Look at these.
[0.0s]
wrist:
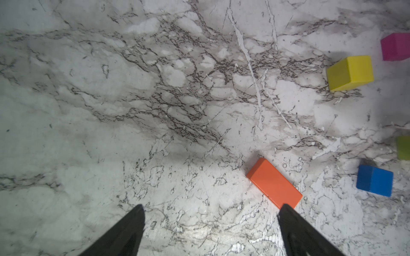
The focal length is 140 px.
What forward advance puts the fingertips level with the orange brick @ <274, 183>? 61 mm forward.
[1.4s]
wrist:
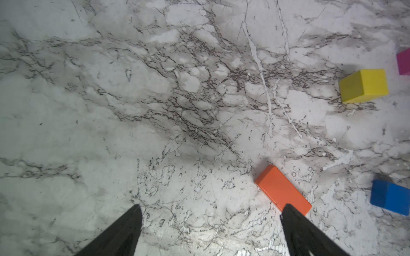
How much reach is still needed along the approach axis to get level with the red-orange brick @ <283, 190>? Around 57 mm to go.
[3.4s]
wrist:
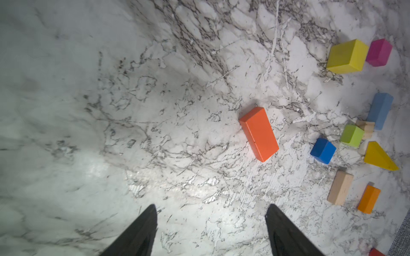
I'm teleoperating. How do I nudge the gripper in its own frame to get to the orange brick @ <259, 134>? Approximately 61 mm right, 7 mm up and 92 mm forward.
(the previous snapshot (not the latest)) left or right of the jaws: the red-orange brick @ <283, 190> Right, as far as I can tell.
